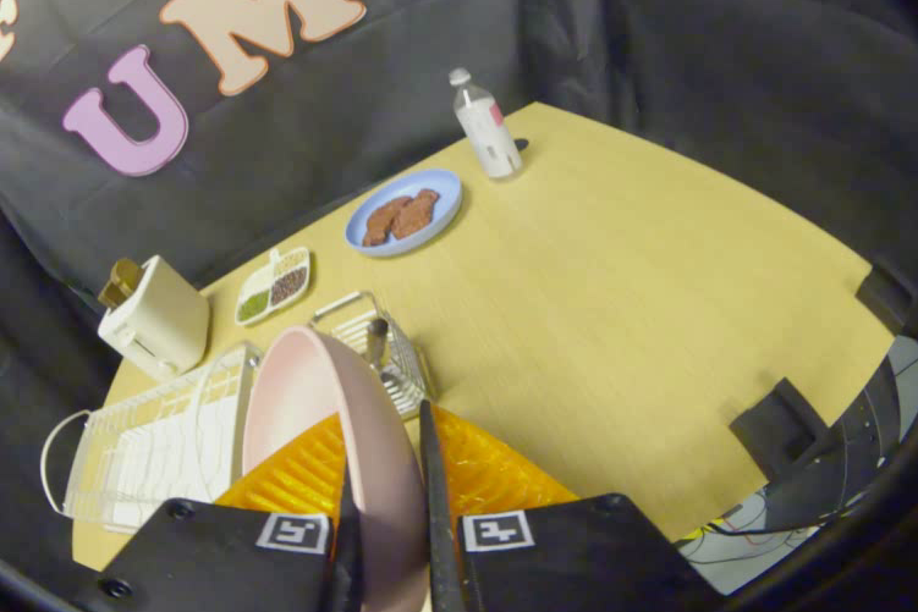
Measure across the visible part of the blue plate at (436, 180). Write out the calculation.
Actual span: about 20.6 cm
Opposite edges: (350, 244), (460, 183)
Span in pixels = sqrt((460 - 350)^2 + (244 - 183)^2) = 126 px
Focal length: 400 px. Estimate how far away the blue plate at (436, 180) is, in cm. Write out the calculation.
Depth = focal length * actual span / span in pixels = 400 * 20.6 / 126 = 65.4 cm
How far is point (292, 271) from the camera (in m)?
0.651
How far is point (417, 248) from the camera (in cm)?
55.6
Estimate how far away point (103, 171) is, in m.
0.757
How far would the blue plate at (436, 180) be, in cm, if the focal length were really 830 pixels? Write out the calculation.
Depth = focal length * actual span / span in pixels = 830 * 20.6 / 126 = 135.7 cm
